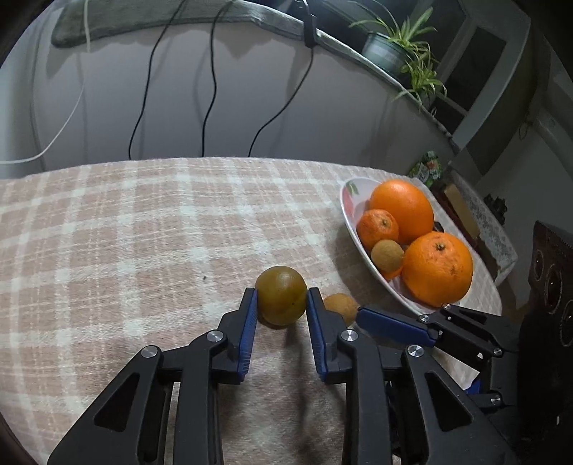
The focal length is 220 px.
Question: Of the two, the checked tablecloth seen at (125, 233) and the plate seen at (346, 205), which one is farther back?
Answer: plate

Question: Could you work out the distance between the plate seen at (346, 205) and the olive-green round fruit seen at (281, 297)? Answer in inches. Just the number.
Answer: 4.3

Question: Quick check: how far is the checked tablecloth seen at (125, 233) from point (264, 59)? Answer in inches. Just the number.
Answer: 13.7

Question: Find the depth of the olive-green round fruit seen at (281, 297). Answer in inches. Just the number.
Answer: 4.5

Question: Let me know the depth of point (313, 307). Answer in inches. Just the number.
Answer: 4.1

